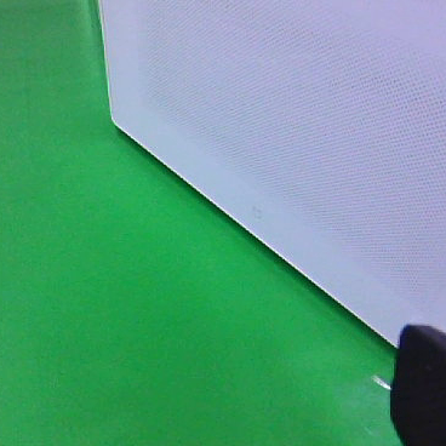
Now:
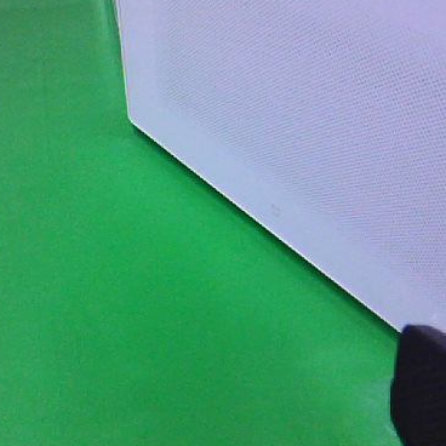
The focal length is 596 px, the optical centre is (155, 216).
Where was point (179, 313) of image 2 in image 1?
[162, 315]
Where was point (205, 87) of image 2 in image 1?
[189, 90]
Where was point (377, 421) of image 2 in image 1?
[356, 422]
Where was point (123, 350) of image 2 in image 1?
[105, 352]
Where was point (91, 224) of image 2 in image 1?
[74, 226]
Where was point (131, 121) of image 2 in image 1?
[114, 123]
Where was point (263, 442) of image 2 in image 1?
[245, 444]
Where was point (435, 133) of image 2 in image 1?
[415, 137]
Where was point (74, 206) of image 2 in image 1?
[57, 208]
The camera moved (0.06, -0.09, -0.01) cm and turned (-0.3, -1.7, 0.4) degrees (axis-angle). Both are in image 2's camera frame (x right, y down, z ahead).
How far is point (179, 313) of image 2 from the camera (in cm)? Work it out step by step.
Same point in image 1: (162, 315)
Lens distortion: small
Corrected for the turn = (162, 315) rotated by (0.3, 1.7, -0.4) degrees = (180, 312)
Disparity in x = 180 − 179 = 1 px, too small to triangulate
Depth by eye ≈ 41.6 cm
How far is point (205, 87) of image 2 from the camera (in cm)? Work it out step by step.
Same point in image 1: (189, 90)
Lens distortion: small
Corrected for the turn = (189, 90) rotated by (0.3, 1.7, -0.4) degrees = (206, 86)
Disparity in x = 206 − 205 = 1 px, too small to triangulate
Depth by eye ≈ 41.5 cm
